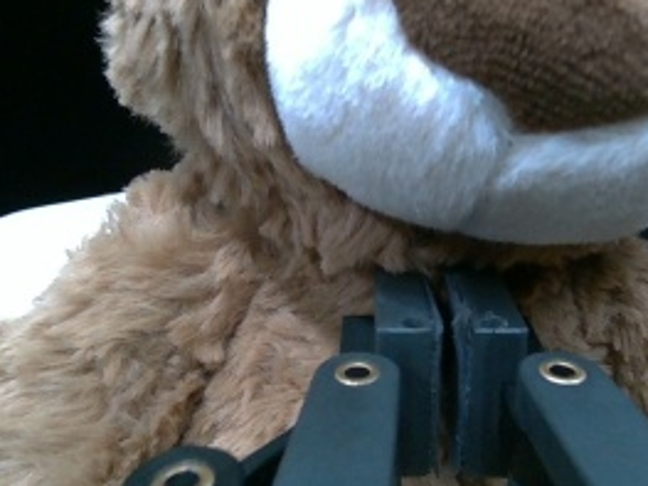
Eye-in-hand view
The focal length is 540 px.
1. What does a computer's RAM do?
Temporarily holds data and programs in use
2. is the camera less than 20 centimeters away from the bear at 173,361
yes
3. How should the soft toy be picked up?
Gently, by gripping its soft body
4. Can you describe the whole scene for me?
A fluffy tan stuffed animal with a white muzzle and a brown nose fills most of the view. Dark gripper fingers reach in from the bottom edge, close together against its fur. Behind it there is a bright white area on the left and darkness above.
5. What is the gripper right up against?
The gripper's fingers are right up against the furry tan body of a stuffed animal.
